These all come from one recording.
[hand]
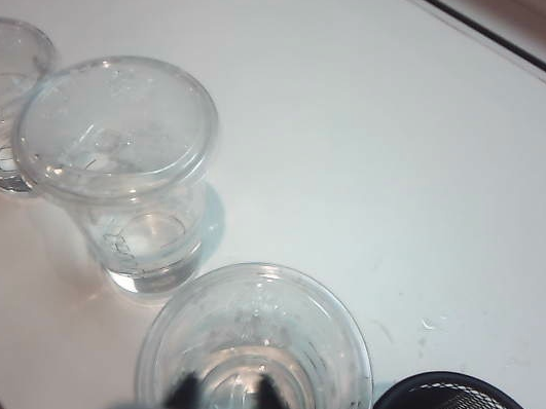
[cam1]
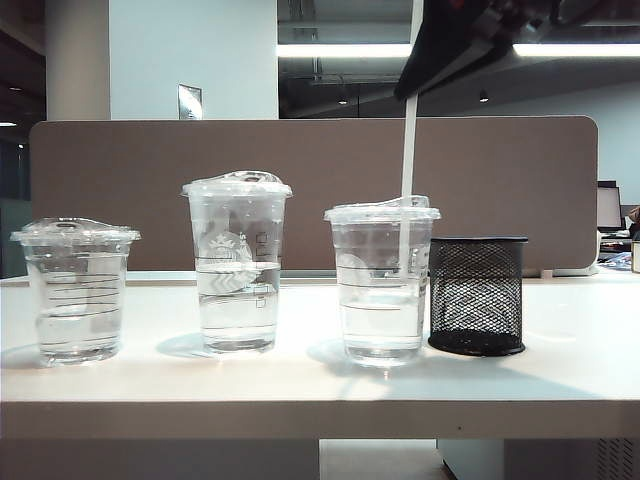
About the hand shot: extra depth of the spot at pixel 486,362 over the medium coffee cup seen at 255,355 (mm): 129
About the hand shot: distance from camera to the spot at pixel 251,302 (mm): 205
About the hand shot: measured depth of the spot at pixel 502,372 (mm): 320
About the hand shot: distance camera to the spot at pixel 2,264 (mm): 337
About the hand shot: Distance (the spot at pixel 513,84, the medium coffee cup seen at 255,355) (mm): 434
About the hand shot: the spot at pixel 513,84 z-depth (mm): 490
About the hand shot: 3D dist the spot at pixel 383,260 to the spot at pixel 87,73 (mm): 243
